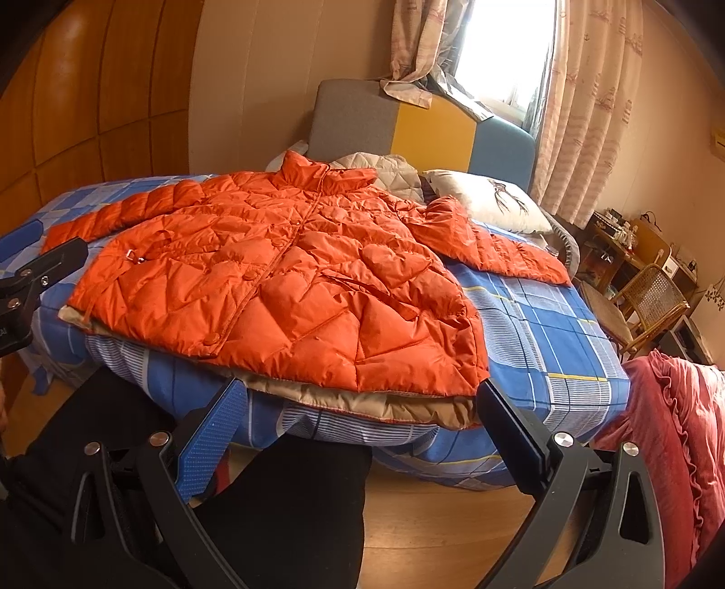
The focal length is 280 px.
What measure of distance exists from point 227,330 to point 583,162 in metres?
1.826

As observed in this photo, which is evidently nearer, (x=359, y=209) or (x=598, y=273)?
(x=359, y=209)

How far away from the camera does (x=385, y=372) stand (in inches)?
8.42

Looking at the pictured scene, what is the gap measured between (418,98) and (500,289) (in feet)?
3.498

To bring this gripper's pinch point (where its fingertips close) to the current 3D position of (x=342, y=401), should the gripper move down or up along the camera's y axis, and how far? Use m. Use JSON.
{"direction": "down", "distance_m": 0.043}

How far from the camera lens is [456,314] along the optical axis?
11.56 inches

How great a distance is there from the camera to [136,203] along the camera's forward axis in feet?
1.303

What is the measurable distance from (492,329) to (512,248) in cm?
28.7

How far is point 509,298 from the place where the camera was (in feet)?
1.446

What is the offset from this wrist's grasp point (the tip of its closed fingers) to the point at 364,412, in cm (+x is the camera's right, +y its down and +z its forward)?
(0.2, 5.5, 9.4)

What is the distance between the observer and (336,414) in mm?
232

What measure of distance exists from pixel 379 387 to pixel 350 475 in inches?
4.67

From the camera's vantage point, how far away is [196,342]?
0.208 m

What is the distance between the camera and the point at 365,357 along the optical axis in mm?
234

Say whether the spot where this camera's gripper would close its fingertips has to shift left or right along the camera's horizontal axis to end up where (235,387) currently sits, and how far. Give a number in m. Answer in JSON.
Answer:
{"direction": "left", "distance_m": 0.050}

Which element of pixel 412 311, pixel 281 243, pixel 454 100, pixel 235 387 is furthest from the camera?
pixel 454 100

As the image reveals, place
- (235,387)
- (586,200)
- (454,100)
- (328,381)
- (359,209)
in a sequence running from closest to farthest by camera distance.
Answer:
(235,387) < (328,381) < (359,209) < (454,100) < (586,200)

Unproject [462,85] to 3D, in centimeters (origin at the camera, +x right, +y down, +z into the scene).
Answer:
(53.8, -116.8, 108.6)

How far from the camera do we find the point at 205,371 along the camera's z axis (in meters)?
0.233

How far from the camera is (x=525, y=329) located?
15.12 inches

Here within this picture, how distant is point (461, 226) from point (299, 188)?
34.0 cm

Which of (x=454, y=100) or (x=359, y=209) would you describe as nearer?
(x=359, y=209)

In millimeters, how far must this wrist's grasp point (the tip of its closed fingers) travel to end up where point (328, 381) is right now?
84

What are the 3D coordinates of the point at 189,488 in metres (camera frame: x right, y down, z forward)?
(-0.050, 0.054, 0.057)

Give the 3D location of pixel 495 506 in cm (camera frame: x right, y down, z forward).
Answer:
(38.3, 57.8, 57.7)

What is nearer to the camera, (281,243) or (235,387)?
(235,387)

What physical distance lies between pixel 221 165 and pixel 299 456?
1.788 metres
